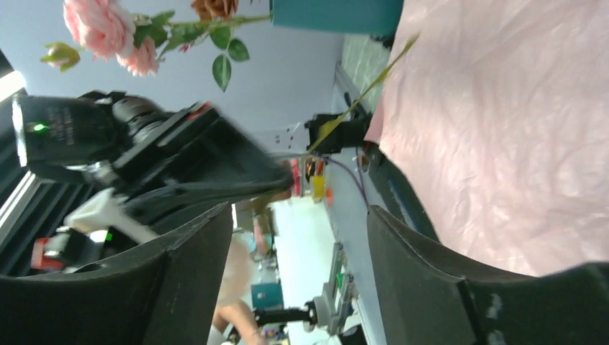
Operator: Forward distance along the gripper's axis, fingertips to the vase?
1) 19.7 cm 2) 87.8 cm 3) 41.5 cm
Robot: 3
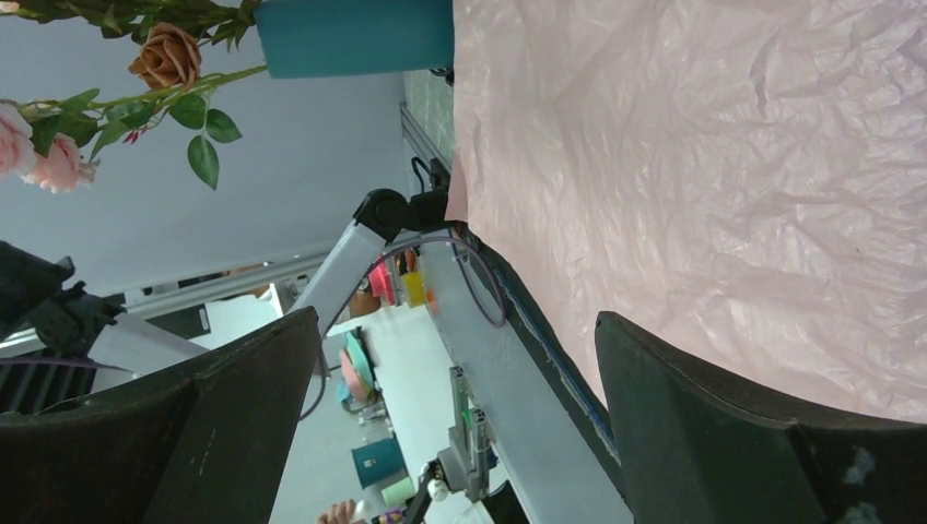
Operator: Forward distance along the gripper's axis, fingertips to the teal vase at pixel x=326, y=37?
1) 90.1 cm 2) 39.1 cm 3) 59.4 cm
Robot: 2
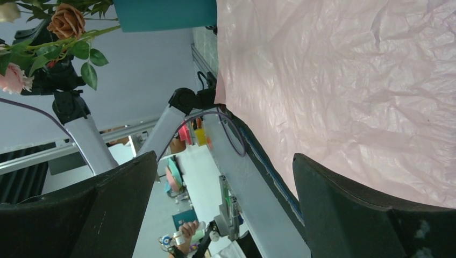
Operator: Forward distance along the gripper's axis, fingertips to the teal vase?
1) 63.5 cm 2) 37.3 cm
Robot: 2
